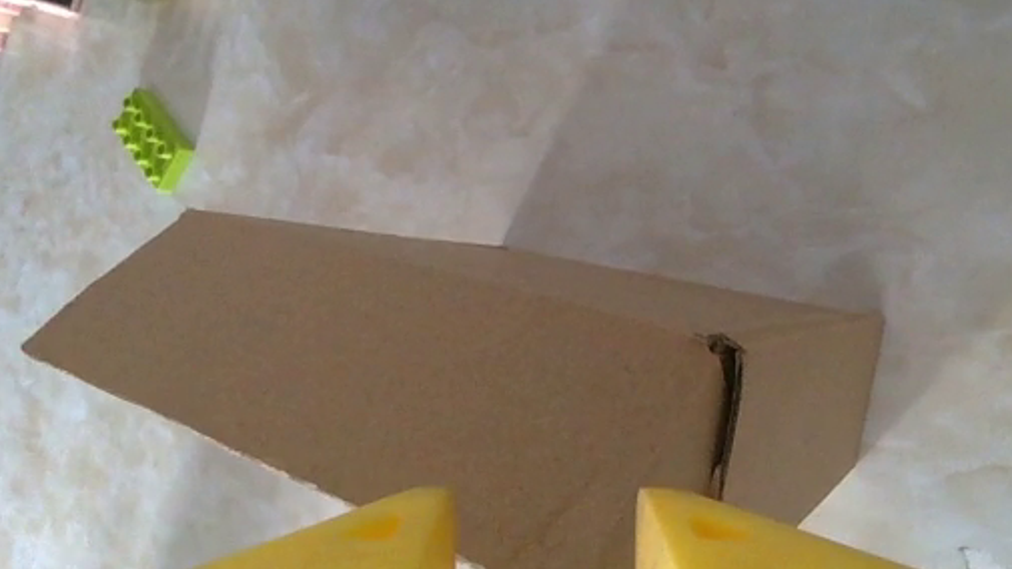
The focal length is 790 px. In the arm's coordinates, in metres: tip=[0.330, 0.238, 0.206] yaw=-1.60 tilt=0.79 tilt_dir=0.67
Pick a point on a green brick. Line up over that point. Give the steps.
Green brick: at (153, 137)
Going straight down, the gripper lands at: (731, 452)
Offset right in the picture ~ -0.373 m
Offset up in the picture ~ 0.130 m
Picture right, in the arm's axes = (cos(yaw), sin(yaw)) = (cos(-1.60), sin(-1.60)) = (-0.029, -1.000)
Picture up, in the arm's axes = (-sin(yaw), cos(yaw)) = (1.000, -0.029)
Move = offset right * picture right + offset up * picture up = -0.373 * (-0.029, -1.000) + 0.130 * (1.000, -0.029) = (0.141, 0.369) m
Goal = tip + move = (0.330, 0.238) + (0.141, 0.369) = (0.471, 0.607) m
Distance to move = sqrt(0.141**2 + 0.369**2) = 0.395 m
Lined up before the move (within 0.02 m)? 0.395 >= 0.02, so no
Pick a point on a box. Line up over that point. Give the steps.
Box: at (423, 371)
Going straight down, the gripper lands at: (731, 452)
Offset right in the picture ~ -0.056 m
Offset up in the picture ~ 0.014 m
Picture right, in the arm's axes = (cos(yaw), sin(yaw)) = (cos(-1.60), sin(-1.60)) = (-0.029, -1.000)
Picture up, in the arm's axes = (-sin(yaw), cos(yaw)) = (1.000, -0.029)
Move = offset right * picture right + offset up * picture up = -0.056 * (-0.029, -1.000) + 0.014 * (1.000, -0.029) = (0.016, 0.056) m
Goal = tip + move = (0.330, 0.238) + (0.016, 0.056) = (0.346, 0.294) m
Distance to move = sqrt(0.016**2 + 0.056**2) = 0.058 m
Lined up before the move (within 0.02 m)? 0.058 >= 0.02, so no
